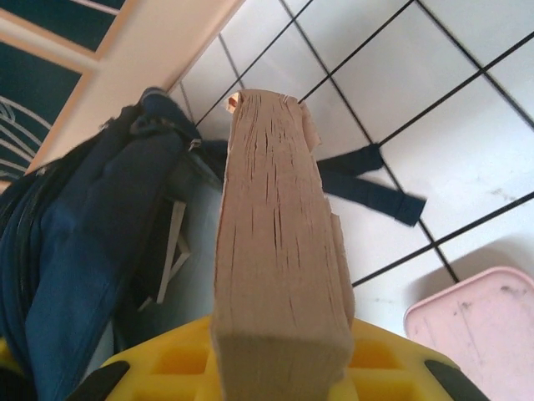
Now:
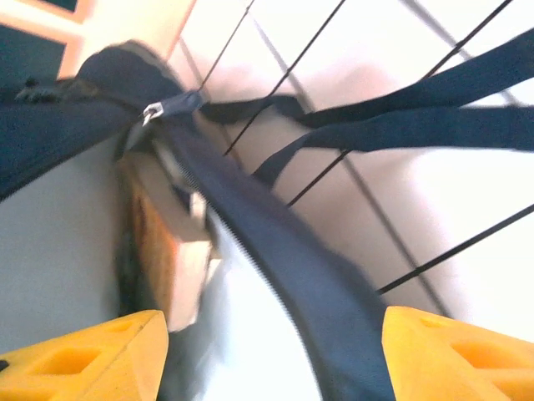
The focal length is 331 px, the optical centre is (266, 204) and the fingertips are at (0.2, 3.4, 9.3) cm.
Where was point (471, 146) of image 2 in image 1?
[373, 208]
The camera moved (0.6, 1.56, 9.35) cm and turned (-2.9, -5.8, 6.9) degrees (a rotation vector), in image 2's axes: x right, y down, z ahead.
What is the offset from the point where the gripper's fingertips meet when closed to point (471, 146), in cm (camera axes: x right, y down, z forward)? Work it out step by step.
Same point in image 1: (373, 208)
Lens distortion: small
Corrected for the turn = (373, 208) rotated by (2.9, 5.8, -6.9) degrees = (410, 176)
Shift in x = 410 − 471 = -61 px
Pixels from centre = 410 − 266 = 144 px
Depth = (focal length × move right − pixels from centre × move ahead) / shift = (331 × 0.6 − 144 × 9.35) / (-61) = (198.6 − 1346.4) / (-61) = -1147.8 / (-61) = 18.8 cm
Right of the camera = (x − centre x) × depth / focal length = (471 − 266) × 18.8 / 331 = 11.6 cm
Down from the camera = (y − centre y) × depth / focal length = (146 − 204) × 18.8 / 331 = -3.3 cm
Offset = (right, down, depth) − fingertips = (11.6, -3.3, 18.8) − (0.2, 3.4, 9.3) = (11.4, -6.7, 9.5) cm
Between the fingers? no
